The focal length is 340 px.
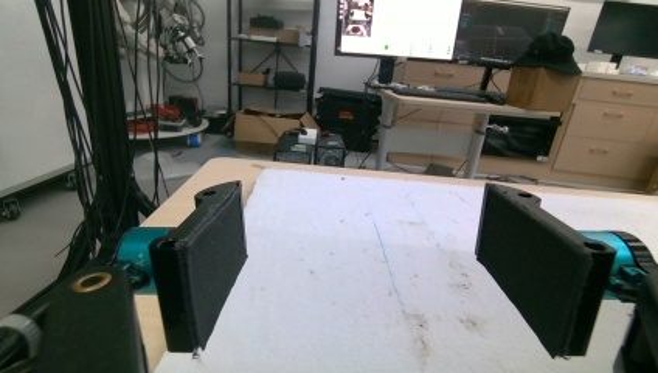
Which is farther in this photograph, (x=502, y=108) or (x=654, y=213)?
(x=502, y=108)

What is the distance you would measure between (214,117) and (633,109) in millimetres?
3445

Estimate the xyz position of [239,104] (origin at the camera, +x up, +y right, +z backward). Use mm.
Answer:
(811, -890, -3347)

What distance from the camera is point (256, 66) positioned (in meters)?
3.31

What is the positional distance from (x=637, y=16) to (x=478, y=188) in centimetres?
348.3

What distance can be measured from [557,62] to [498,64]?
387mm

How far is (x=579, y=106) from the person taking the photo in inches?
102.17

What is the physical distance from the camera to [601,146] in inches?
105.82

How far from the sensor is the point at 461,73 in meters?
2.58

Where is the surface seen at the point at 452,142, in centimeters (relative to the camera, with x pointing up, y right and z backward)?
(27.0, 75.1, -205.2)

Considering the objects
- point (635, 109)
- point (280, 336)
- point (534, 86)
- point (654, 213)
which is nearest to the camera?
point (280, 336)

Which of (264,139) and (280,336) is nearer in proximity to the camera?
(280,336)

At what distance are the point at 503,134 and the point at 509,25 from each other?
1.15 meters

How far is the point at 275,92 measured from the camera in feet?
11.02

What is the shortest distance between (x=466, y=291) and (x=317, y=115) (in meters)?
2.85

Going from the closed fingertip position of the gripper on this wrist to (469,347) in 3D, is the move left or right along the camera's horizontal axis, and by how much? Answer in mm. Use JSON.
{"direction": "right", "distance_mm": 79}

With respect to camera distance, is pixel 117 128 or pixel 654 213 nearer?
pixel 654 213

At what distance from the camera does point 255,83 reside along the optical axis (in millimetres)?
3026

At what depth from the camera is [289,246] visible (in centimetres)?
29.9

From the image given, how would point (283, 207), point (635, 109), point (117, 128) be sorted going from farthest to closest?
point (635, 109), point (117, 128), point (283, 207)

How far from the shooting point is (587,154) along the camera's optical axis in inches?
107.02

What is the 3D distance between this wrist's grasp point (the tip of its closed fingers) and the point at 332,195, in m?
0.29

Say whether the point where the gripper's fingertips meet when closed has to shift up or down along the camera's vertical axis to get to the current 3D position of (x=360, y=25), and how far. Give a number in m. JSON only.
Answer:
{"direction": "up", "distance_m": 0.802}

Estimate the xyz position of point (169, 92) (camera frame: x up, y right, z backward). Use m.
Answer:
(0.933, -1.581, -3.328)

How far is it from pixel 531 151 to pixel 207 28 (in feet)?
10.14

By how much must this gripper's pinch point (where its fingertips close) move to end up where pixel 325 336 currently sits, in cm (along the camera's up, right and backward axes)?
(-8.5, -1.2, -9.5)

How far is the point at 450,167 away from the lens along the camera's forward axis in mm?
2802
